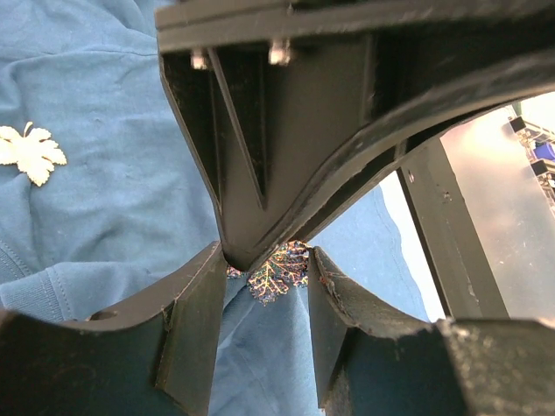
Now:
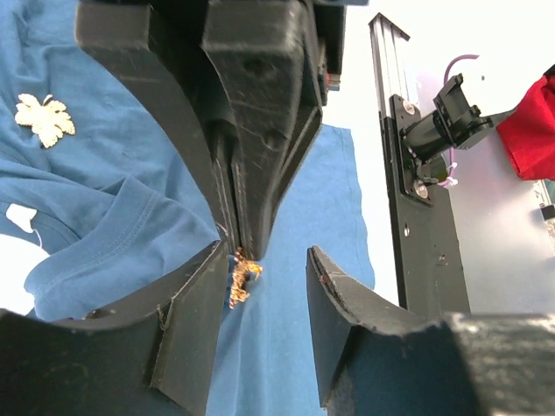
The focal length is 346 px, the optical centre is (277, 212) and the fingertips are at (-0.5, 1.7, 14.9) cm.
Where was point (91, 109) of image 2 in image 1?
[79, 131]
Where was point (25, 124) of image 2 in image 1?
[10, 163]
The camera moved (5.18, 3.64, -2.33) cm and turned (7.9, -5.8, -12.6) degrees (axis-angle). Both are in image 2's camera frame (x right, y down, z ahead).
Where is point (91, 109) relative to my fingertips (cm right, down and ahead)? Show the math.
Same point in image 1: (79, 131)
Lens distortion: small
With the camera's turn undone = (79, 131) rotated by (-7.9, 5.8, 12.6) degrees = (143, 148)
Shift in x = 143 - 91 = 52 px
Pixels from centre = 143 - 277 = -134 px
Depth = (focal length · move right - pixels from centre · move ahead) / shift = (346 · 5.18 - (-134) · (-2.33)) / 52 = (1792.28 - 312.22) / 52 = 1480.06 / 52 = 28.5 cm
Right of the camera ≈ -15.5 cm
Down from the camera ≈ -8.6 cm
Offset = (right, down, depth) - fingertips = (-15.5, -8.6, 28.5) - (-0.5, 1.7, 14.9) = (-15.0, -10.3, 13.6) cm
Between the fingers? no
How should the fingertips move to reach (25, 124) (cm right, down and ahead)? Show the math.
Same point in image 1: (10, 163)
Lens distortion: small
With the camera's turn undone = (10, 163) rotated by (-7.9, 5.8, 12.6) degrees = (77, 164)
Shift in x = 77 - 25 = 52 px
Pixels from centre = 77 - 277 = -200 px
Depth = (focal length · move right - pixels from centre · move ahead) / shift = (346 · 5.18 - (-200) · (-2.33)) / 52 = (1792.28 - 466) / 52 = 1326.28 / 52 = 25.5 cm
Right of the camera ≈ -18.9 cm
Down from the camera ≈ -6.6 cm
Offset = (right, down, depth) - fingertips = (-18.9, -6.6, 25.5) - (-0.5, 1.7, 14.9) = (-18.4, -8.3, 10.6) cm
Between the fingers? no
